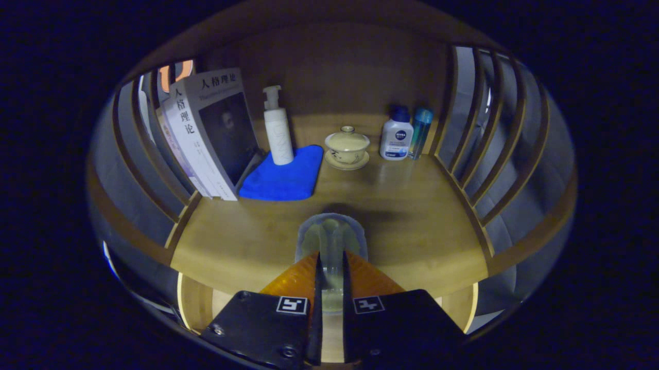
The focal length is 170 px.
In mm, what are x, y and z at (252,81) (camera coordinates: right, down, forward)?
(-165, -246, 234)

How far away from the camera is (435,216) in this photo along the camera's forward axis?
0.224 meters

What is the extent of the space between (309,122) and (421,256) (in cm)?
33.9

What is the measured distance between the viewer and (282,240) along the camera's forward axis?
0.209m

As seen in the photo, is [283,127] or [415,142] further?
[415,142]

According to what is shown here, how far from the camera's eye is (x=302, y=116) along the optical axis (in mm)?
308

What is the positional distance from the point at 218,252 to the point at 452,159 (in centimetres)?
46.2

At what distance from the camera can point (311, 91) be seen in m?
0.264

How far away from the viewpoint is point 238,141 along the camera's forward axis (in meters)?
0.271

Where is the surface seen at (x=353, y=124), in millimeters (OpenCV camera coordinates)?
(41, -151, 320)

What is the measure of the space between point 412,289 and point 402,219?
4.69 inches

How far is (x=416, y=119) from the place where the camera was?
0.285 metres

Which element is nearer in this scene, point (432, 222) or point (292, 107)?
point (432, 222)

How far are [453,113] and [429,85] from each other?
0.276ft

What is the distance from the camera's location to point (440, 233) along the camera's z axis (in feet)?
0.656

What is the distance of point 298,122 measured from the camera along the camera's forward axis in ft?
1.043

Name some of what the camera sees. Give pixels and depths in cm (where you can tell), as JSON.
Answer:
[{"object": "blue cloth", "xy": [282, 180], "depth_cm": 28.0}, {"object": "table", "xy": [412, 226], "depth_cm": 21.6}, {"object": "slim blue bottle", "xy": [421, 132], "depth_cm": 29.9}, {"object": "clear glass cup", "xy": [332, 242]}, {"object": "white pump bottle", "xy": [277, 128], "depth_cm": 28.0}]

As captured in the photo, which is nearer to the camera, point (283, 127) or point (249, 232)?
point (249, 232)
